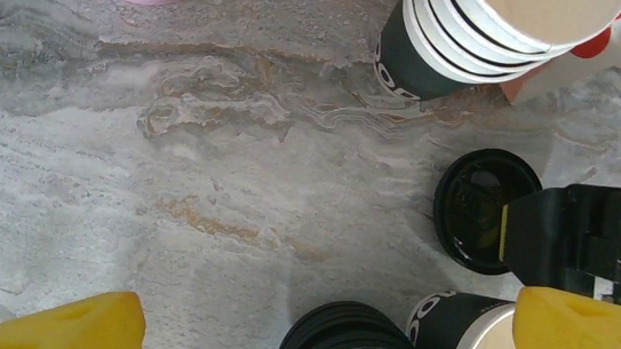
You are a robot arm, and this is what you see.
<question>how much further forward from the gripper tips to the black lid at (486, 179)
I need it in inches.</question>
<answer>9.0</answer>
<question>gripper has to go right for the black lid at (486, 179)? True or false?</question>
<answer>true</answer>
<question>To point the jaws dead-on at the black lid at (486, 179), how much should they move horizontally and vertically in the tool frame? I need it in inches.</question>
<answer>4.8 right / 3.8 down</answer>
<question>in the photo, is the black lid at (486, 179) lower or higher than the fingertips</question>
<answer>higher</answer>
